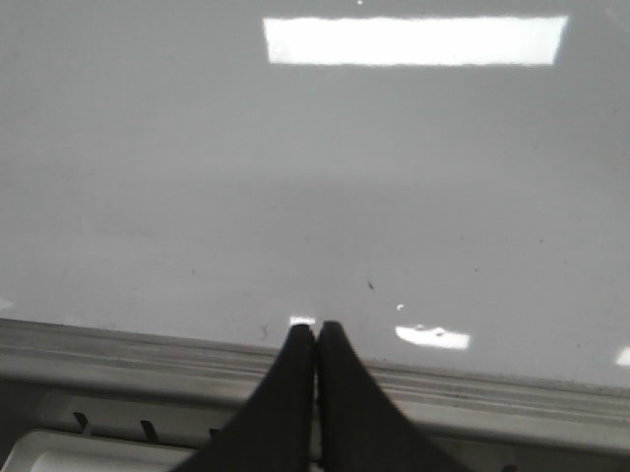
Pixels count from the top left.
- the point at (530, 103) z-depth: 17.9 centimetres
- distance camera to the point at (497, 422): 17.8 centimetres
- further back: the point at (318, 420) or the point at (494, 172): the point at (494, 172)
- range to the point at (477, 26): 18.3 centimetres
- the point at (530, 103) → the point at (240, 338) length: 13.7 centimetres
- depth at the point at (116, 252): 18.6 centimetres
- measured depth of the point at (240, 338): 17.6 centimetres
